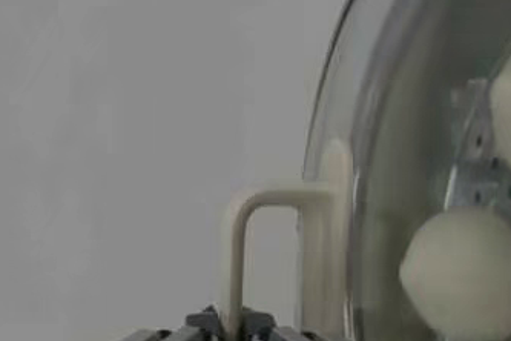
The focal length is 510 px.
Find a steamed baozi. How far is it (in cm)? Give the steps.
Position in the image: (464, 275)
Opposite edges: (431, 217), (506, 337)
Span in the image = √((506 - 431)² + (337 - 217)²) = 142 px
Actual span ≈ 7.3 cm
Depth = focal length · actual span / span in the image = 510 · 7.3 / 142 = 26.2 cm
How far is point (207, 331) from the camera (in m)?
0.212
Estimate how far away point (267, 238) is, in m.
0.526
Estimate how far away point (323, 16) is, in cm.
51.3
